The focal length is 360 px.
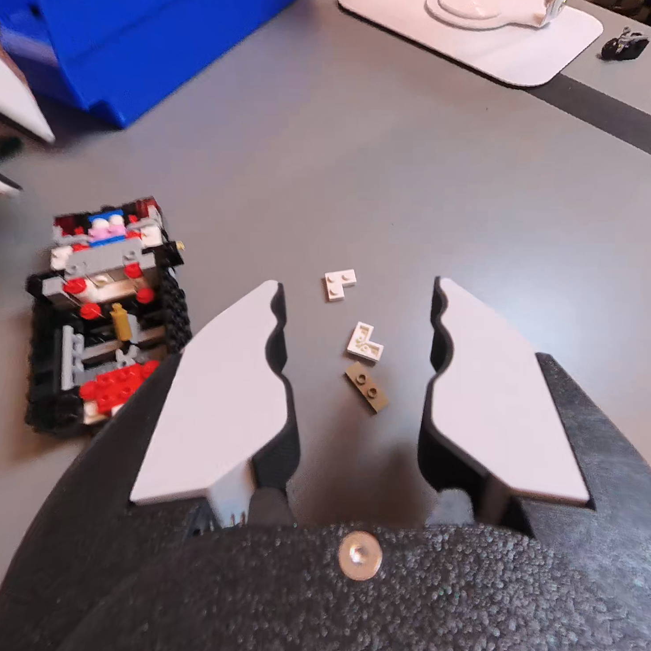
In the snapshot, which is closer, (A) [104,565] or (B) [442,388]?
(A) [104,565]

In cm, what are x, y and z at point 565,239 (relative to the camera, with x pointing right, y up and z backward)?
(14.5, 5.2, -19.9)

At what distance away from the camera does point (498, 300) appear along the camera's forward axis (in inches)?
7.21

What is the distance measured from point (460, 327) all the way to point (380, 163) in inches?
6.95

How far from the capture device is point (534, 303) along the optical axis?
0.18 m

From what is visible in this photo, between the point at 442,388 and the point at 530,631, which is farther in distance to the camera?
the point at 442,388

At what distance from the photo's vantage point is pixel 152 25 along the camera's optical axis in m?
0.23

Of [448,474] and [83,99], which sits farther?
[83,99]

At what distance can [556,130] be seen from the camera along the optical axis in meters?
0.24

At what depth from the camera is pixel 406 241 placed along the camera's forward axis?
0.20 metres

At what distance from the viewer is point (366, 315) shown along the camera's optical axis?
0.603ft

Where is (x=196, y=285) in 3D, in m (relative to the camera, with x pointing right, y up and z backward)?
(-0.068, 0.022, -0.197)

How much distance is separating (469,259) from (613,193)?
0.12 metres

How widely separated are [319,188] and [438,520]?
207 millimetres

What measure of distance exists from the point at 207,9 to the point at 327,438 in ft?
1.03

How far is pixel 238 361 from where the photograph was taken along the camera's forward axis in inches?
3.61

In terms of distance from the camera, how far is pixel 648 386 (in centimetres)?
15.8

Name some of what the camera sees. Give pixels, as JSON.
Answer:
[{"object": "half-built car", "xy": [105, 317]}]
